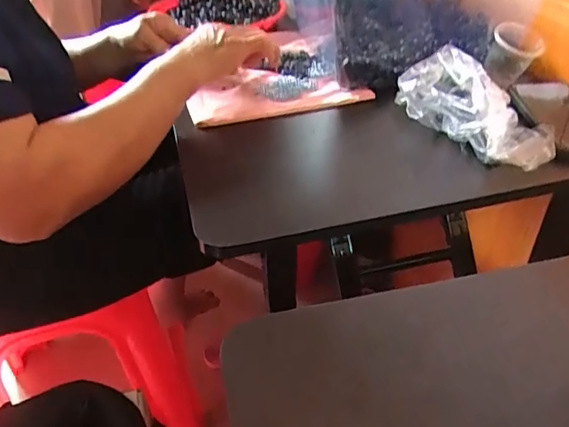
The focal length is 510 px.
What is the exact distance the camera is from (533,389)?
35.0 centimetres

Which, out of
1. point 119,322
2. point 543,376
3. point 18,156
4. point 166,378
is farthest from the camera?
point 166,378

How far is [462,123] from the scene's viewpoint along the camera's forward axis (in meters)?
0.551

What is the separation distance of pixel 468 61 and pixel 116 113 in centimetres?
40.6

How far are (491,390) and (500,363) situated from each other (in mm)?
21

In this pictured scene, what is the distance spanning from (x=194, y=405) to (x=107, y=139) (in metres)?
0.826

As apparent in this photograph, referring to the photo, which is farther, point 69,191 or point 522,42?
point 522,42

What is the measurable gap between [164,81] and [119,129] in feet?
0.276

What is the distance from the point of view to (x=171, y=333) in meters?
1.138

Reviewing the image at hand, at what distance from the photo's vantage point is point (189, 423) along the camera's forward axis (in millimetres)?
1110

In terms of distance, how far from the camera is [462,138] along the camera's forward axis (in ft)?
1.823

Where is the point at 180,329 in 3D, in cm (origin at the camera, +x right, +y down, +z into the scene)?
(-24.0, 26.8, 117.6)

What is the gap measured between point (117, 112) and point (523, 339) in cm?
42.1

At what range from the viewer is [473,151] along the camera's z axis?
561 millimetres

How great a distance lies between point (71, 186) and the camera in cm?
49.4

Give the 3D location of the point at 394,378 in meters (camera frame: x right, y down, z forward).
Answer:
(0.078, 0.118, 0.362)

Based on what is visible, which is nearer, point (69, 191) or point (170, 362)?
point (69, 191)

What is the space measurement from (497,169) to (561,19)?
0.778 ft

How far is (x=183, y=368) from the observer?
1.161 m

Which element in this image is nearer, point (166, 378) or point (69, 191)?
point (69, 191)

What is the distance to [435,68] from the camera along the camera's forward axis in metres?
0.627

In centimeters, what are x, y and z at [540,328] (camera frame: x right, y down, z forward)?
(18.6, 8.4, 37.1)

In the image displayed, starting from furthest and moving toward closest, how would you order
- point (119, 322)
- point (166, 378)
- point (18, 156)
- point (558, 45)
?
point (166, 378), point (119, 322), point (558, 45), point (18, 156)
